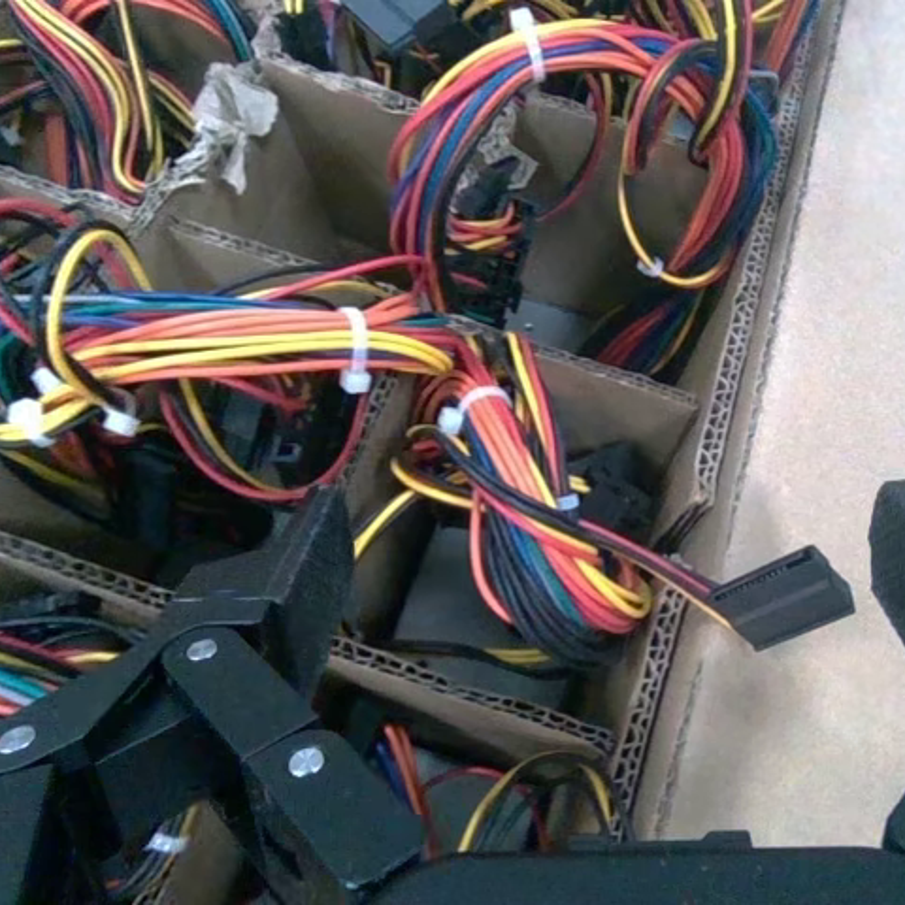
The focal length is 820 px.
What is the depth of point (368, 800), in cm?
8.1
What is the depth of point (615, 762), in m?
0.176
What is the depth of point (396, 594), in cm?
27.4
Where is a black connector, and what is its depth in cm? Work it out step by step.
Pixel: (781, 602)
Edge pixels: (732, 623), (839, 575)
Size in the image = sqrt((839 - 732)^2 + (623 - 575)^2) = 117 px
Real size ≈ 2.3 cm
Distance = focal length * real size / size in the image = 820 * 2.3 / 117 = 16.1 cm
